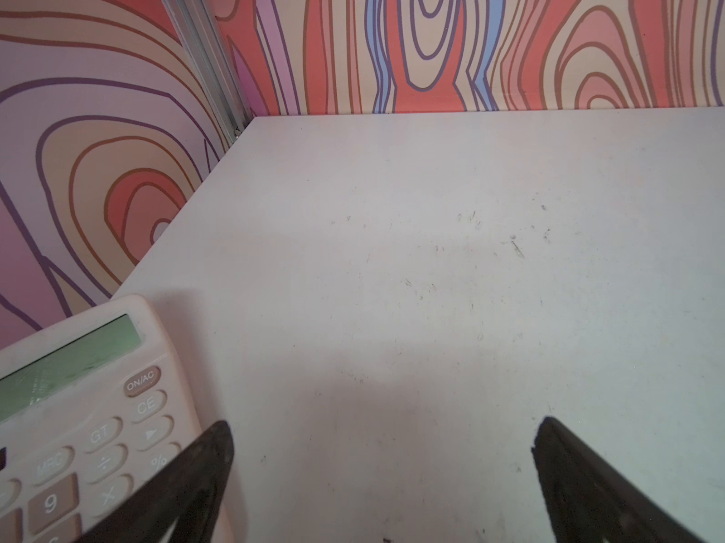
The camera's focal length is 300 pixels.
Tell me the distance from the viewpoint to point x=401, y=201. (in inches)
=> 10.7 in.
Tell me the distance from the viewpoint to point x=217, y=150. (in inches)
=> 17.6 in.
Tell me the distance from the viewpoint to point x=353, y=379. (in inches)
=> 7.1 in.
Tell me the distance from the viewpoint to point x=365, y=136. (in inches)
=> 13.8 in.
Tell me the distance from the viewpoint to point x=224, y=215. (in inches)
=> 11.6 in.
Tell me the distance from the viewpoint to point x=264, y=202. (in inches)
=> 11.8 in.
